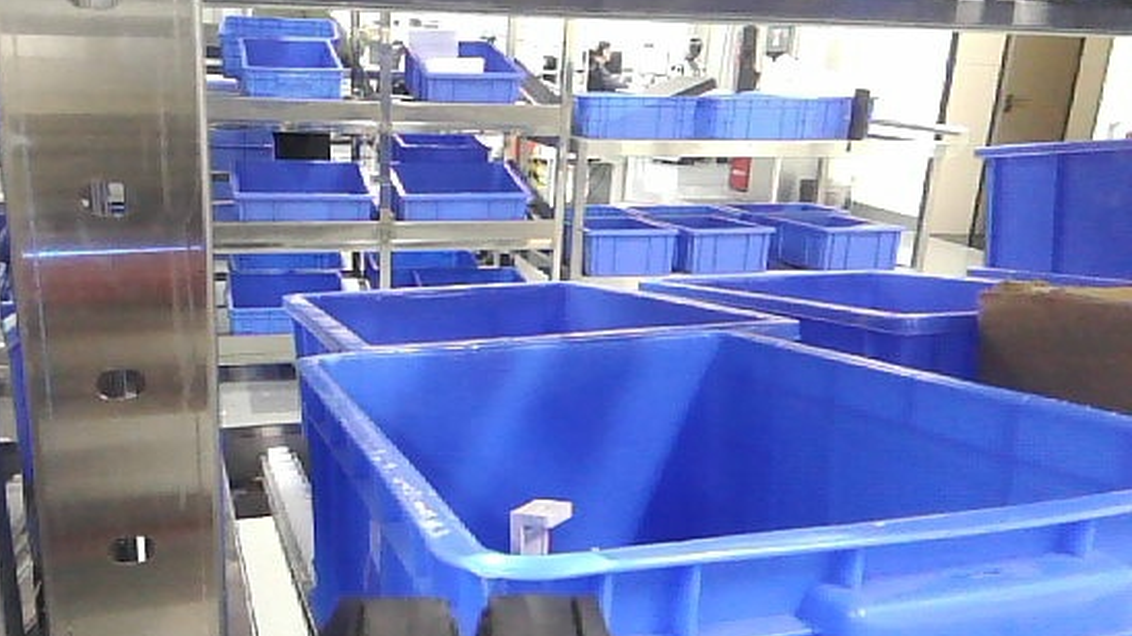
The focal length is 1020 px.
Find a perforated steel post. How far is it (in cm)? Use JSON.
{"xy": [100, 337], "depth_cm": 26.3}
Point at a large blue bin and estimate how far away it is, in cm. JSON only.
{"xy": [804, 544], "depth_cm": 29.3}
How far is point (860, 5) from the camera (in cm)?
107.0
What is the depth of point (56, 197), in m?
0.252
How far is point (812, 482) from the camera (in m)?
0.624
